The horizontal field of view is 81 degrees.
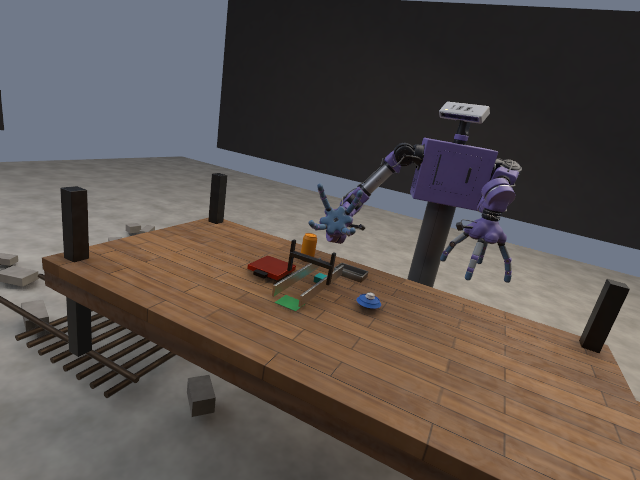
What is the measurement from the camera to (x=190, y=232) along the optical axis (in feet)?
6.259

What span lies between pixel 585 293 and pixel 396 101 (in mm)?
5811

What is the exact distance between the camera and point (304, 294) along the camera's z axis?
1.316m

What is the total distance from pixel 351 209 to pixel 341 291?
13.38 inches

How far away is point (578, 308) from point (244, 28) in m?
9.770

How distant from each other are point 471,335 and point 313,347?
0.624 metres

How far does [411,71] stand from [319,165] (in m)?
3.067

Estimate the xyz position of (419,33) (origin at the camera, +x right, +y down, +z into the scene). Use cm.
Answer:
(213.1, -442.3, 806.2)

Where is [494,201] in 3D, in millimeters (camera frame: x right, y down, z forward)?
(568, -125, 1226)

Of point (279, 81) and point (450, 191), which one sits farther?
point (279, 81)

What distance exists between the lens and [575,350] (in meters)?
1.410

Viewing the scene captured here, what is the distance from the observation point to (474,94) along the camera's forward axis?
25.801 ft

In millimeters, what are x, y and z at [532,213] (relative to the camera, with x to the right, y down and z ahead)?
(4448, -555, 7880)

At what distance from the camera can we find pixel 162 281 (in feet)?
4.536

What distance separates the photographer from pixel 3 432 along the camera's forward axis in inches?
61.00

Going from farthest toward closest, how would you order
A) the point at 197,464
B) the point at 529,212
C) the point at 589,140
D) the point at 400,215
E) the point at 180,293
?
the point at 529,212
the point at 589,140
the point at 400,215
the point at 197,464
the point at 180,293

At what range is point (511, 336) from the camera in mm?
1431

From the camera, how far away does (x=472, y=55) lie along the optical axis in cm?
772.6

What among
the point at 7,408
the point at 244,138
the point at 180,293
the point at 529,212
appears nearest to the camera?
the point at 180,293

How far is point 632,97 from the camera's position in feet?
22.275

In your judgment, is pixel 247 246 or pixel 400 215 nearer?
pixel 247 246

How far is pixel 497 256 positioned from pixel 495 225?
437.3 centimetres

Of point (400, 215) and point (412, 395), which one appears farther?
point (400, 215)
